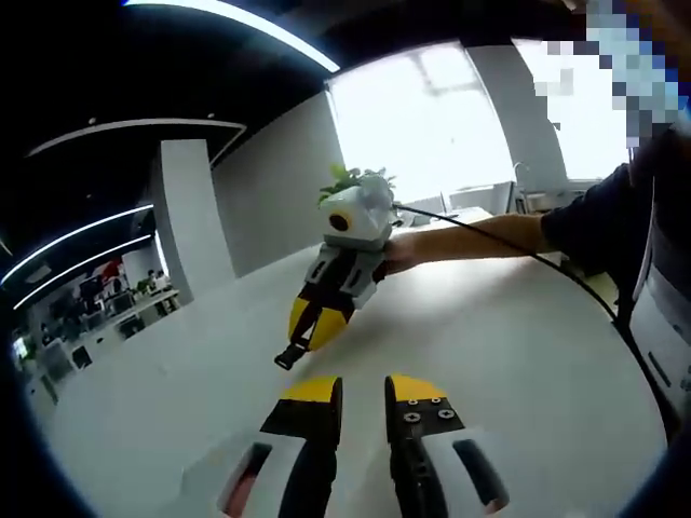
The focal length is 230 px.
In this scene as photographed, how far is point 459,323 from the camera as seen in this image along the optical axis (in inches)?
8.93

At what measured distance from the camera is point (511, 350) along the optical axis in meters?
0.156

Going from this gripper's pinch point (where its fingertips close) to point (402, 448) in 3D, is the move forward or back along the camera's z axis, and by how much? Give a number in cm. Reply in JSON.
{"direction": "back", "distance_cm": 7.0}

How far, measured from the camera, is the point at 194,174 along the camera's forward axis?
2437mm

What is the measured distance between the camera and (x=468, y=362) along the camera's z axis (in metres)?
0.165

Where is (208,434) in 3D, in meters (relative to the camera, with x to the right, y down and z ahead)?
(-0.126, 0.142, 0.126)

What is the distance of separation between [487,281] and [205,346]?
461 millimetres

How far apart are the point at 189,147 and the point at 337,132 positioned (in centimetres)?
218.5

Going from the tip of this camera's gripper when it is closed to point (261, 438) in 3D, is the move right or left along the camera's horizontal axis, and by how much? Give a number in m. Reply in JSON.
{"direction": "left", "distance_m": 0.027}

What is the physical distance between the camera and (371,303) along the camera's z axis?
342mm

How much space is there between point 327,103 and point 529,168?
2495mm

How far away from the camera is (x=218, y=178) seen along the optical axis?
3.312 meters

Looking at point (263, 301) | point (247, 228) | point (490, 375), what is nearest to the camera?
point (490, 375)

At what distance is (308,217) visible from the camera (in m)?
2.913

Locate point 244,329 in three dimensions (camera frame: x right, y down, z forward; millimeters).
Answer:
(-188, 102, 347)

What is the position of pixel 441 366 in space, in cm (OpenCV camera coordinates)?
(7.3, 8.2, 17.2)

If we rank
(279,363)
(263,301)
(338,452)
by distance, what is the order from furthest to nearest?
(263,301) > (279,363) > (338,452)

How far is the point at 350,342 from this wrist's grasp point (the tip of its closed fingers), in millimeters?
130

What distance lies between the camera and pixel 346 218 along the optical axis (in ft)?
0.796

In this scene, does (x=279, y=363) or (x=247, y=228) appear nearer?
(x=279, y=363)

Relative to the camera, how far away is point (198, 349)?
0.299 m

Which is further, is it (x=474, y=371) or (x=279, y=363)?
(x=279, y=363)

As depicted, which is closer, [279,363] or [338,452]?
[338,452]

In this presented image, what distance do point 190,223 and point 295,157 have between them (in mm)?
1691

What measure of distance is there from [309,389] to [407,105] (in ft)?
9.181

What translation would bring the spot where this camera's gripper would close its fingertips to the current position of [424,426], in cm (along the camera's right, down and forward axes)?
(2.7, 0.4, -6.2)

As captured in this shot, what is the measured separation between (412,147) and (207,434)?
2682 mm
